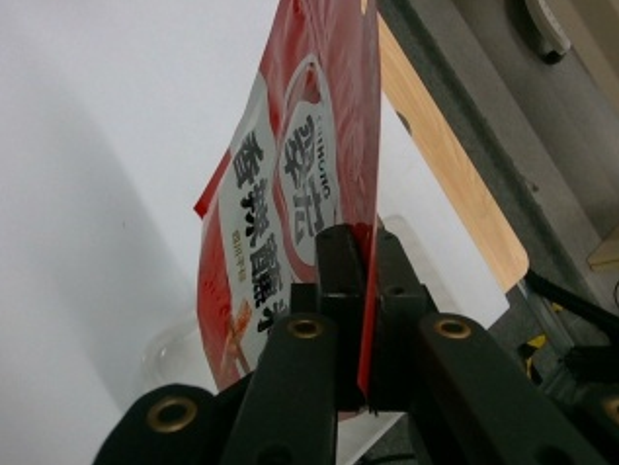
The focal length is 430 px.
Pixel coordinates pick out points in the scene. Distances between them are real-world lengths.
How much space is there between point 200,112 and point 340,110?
1.107ft

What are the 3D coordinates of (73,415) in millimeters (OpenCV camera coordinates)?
(-171, 132, 307)

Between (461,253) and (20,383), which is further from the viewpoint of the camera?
(461,253)

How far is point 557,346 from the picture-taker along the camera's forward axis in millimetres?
1337

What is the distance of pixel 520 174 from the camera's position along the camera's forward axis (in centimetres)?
147.0

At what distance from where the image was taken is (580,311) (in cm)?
123.1

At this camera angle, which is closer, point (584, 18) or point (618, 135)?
point (584, 18)

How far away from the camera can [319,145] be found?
125 mm

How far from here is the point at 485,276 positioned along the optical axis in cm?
49.3

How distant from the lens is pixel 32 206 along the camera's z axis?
1.088ft

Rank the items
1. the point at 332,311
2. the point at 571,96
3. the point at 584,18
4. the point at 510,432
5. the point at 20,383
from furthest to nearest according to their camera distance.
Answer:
1. the point at 571,96
2. the point at 584,18
3. the point at 20,383
4. the point at 332,311
5. the point at 510,432

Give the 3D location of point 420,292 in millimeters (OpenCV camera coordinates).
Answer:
(21, 11, 80)

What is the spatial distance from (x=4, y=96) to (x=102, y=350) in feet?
0.724

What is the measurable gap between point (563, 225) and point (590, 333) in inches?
14.72

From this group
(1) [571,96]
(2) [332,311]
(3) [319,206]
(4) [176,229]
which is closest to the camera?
(2) [332,311]

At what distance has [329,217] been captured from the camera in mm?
122

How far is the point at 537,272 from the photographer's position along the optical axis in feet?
4.541

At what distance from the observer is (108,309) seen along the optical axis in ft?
1.097

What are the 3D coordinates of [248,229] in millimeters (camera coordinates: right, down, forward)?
(-27, -1, 191)

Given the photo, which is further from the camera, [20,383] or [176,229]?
[176,229]

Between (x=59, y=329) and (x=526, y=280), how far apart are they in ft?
4.410

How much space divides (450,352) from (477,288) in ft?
1.492

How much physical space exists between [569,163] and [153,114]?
1651 mm
